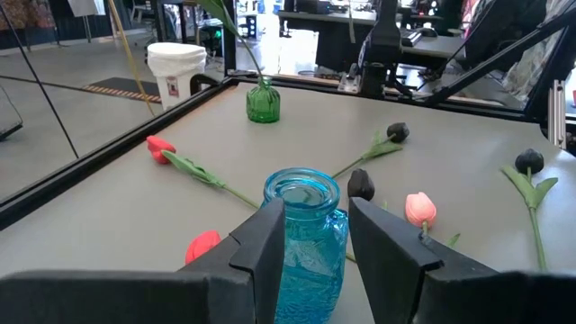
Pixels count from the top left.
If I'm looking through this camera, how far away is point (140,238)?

30.1 cm or so.

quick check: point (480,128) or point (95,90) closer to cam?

point (480,128)

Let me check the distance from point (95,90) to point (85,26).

Looks like 279.0 cm.

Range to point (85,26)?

Point (85,26) sits about 499.1 cm away.

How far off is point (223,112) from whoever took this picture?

About 61.3 cm from the camera.

